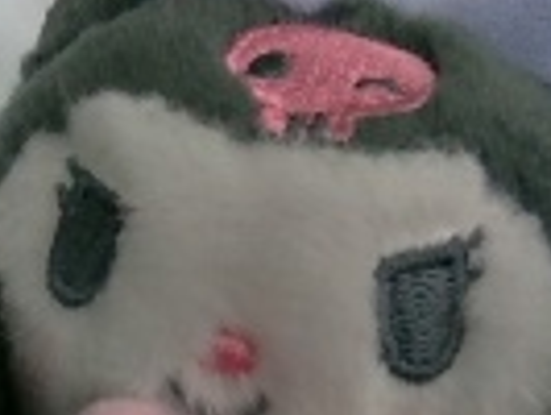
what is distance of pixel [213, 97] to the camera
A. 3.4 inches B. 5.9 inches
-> A.
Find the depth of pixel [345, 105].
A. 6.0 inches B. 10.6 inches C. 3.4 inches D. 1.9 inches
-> C.
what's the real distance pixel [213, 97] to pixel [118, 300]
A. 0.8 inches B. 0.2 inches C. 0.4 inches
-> A.
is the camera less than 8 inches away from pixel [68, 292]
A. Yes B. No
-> A.
